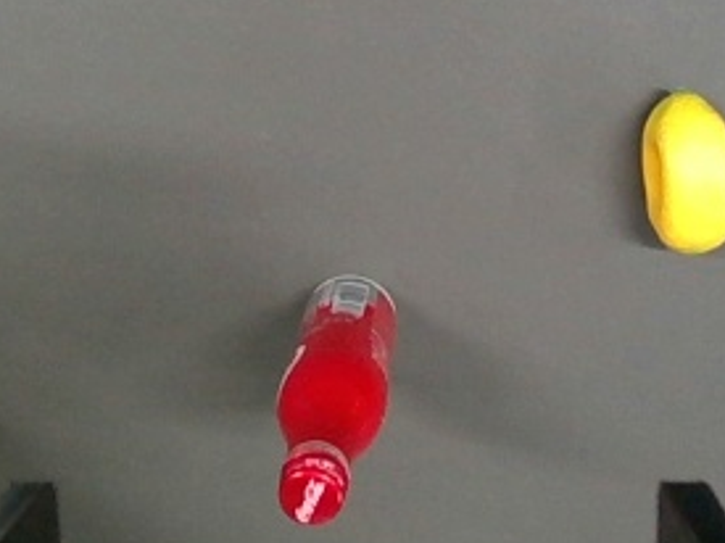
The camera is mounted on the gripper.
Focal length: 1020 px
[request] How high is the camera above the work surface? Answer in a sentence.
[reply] The camera is 55.3 cm above the work surface.
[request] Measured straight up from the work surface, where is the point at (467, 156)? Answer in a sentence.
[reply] The point at (467, 156) is 0.0 cm above the work surface.
